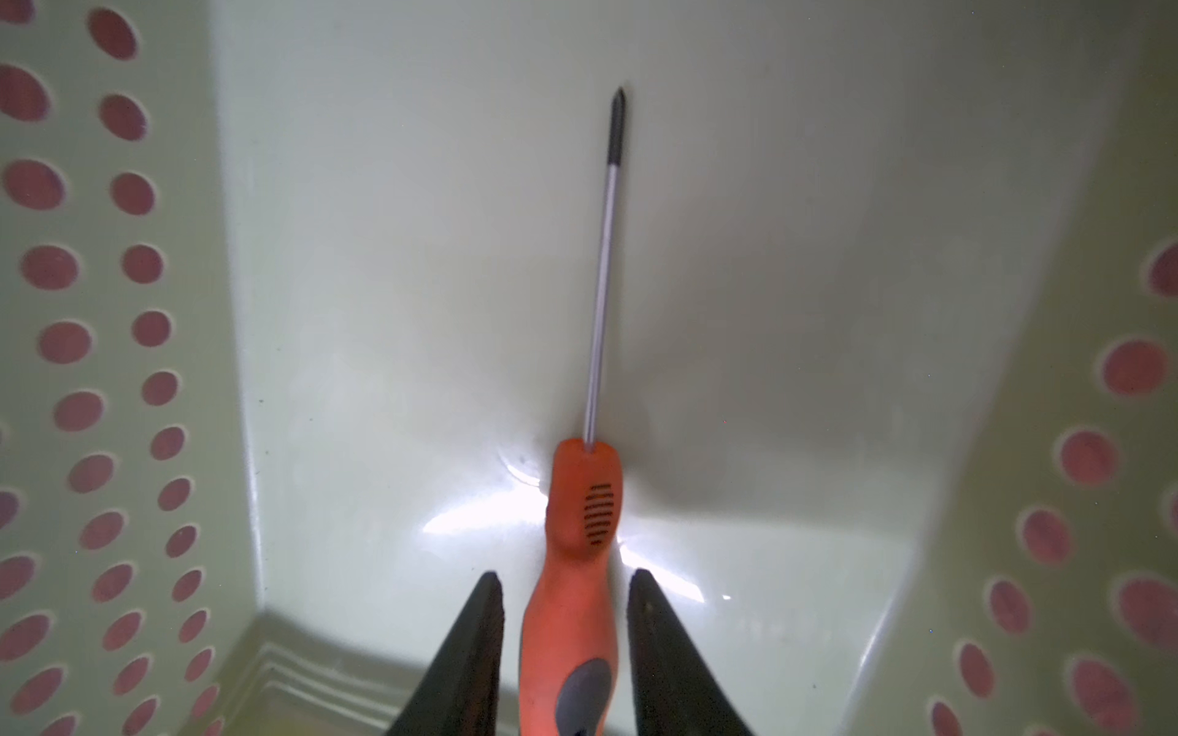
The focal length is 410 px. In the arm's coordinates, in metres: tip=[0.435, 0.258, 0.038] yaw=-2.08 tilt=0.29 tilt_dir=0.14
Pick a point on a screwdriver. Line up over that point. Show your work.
Screwdriver: at (576, 510)
Where the gripper would land: (577, 592)
Gap right in the image ≈ -0.001 m
Gap up in the image ≈ 0.017 m
Image right, in the arm's axes = (cos(yaw), sin(yaw)) = (cos(-2.08), sin(-2.08)) = (-0.487, -0.873)
Image up, in the arm's axes = (-sin(yaw), cos(yaw)) = (0.873, -0.487)
Move = gap right × image right + gap up × image up = -0.001 × (-0.487, -0.873) + 0.017 × (0.873, -0.487) = (0.015, -0.007) m
Goal = tip + move = (0.435, 0.258) + (0.015, -0.007) = (0.450, 0.251) m
Distance to move = √(0.015² + (-0.007)²) = 0.017 m
Lined up to begin with (within 0.02 m)? 0.017 < 0.02, so yes
